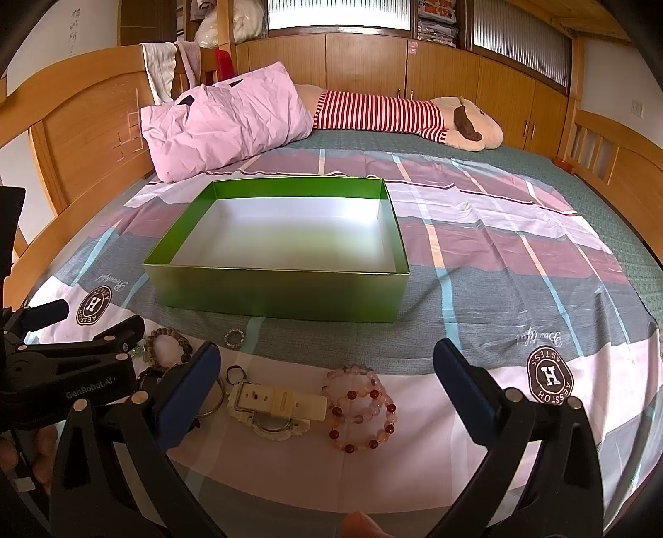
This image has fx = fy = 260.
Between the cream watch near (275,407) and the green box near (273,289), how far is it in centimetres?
roughly 11.0 cm
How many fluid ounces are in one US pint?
16 fluid ounces
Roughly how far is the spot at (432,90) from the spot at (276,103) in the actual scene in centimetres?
roughly 78.2 cm
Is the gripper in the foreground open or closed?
It is open
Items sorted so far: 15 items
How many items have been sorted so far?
15 items
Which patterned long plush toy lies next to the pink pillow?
A red-and-white striped one
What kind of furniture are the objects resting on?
They are resting on a bed covered with a plaid sheet.
